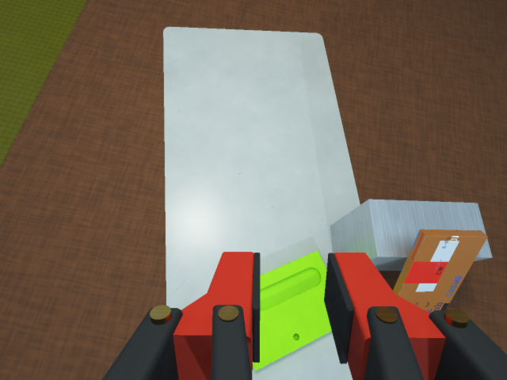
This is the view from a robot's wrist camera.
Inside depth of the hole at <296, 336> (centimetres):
0.6
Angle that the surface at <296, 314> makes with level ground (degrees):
0
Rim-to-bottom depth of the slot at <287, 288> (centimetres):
0.5
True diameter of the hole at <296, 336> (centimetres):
0.7
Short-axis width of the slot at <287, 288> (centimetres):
2.1
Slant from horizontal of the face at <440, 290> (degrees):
51
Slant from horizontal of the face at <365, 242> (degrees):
90
